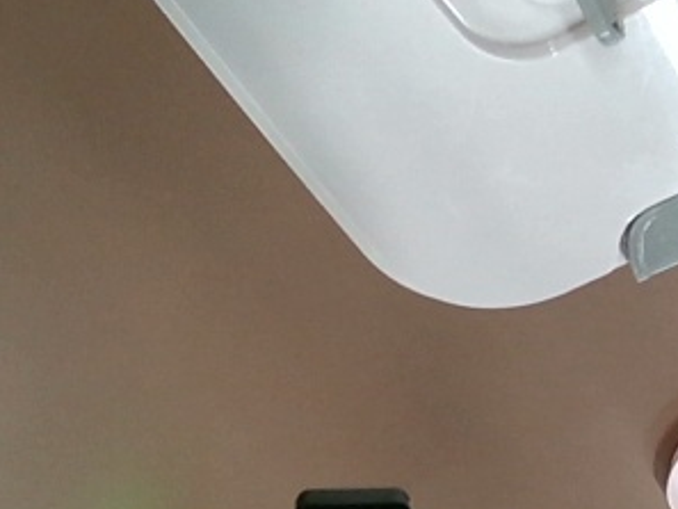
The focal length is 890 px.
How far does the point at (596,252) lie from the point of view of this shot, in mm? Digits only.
323

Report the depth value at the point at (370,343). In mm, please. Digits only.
571

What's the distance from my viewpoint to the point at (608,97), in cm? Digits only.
28

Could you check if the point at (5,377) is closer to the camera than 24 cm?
no

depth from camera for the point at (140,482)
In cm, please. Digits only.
66

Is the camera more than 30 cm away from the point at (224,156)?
yes

